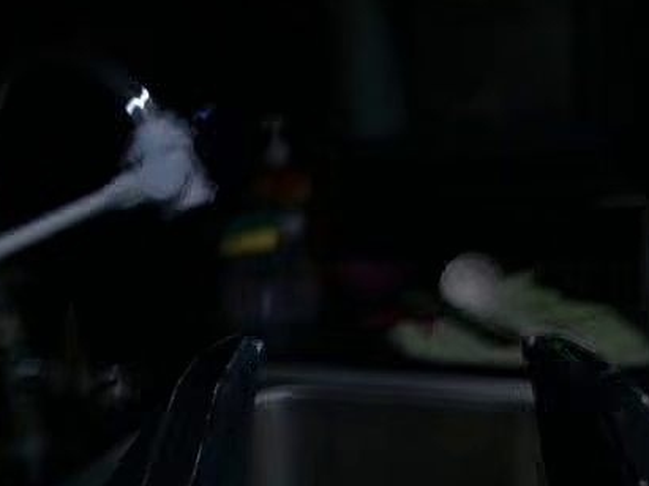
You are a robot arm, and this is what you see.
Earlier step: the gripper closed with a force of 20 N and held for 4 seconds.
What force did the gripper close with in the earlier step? 20 N
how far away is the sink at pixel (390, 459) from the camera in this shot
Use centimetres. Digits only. 62.9
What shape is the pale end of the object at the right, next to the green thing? Rounded, like a ball
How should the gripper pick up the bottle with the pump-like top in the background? Grip its body, keep it upright
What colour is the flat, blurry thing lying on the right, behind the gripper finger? It is a pale green.
